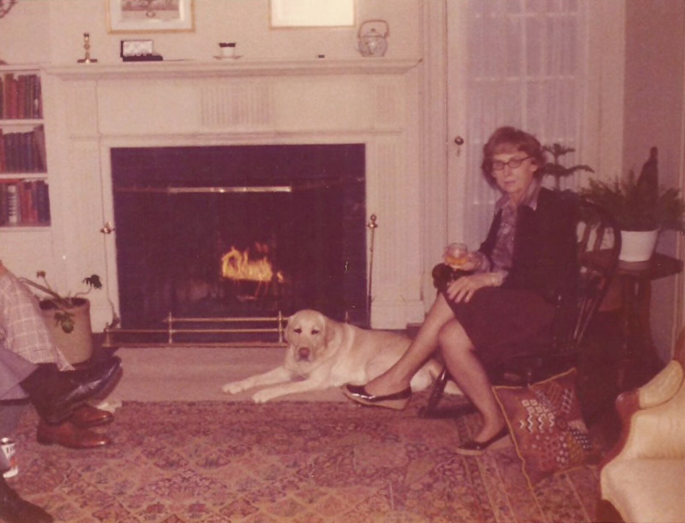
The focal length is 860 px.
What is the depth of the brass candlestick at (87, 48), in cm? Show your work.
Edges: (88, 32), (81, 63)
Physical size ≈ 17.7 cm
Size in the image = √((88 − 81)² + (63 − 32)²) = 32 px
Distance = focal length × physical size ÷ size in the image = 860 × 17.7 ÷ 32 = 475.7 cm
